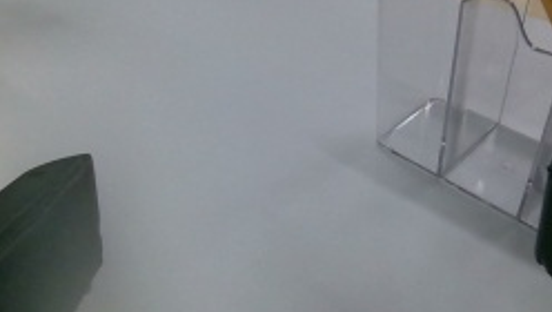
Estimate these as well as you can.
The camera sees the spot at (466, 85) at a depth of 0.199 meters.
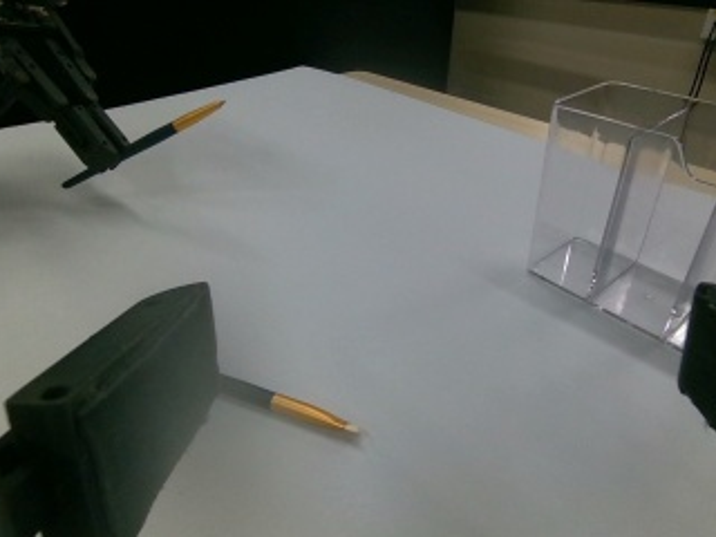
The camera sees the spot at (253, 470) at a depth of 0.192 meters.
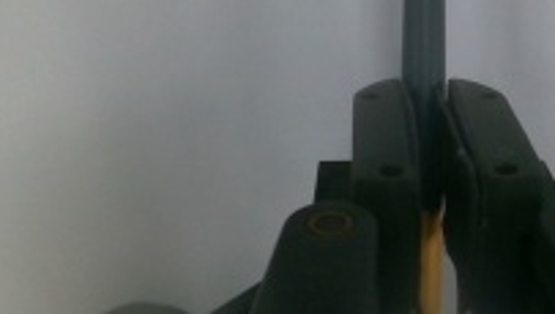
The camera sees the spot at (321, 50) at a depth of 0.139 meters.
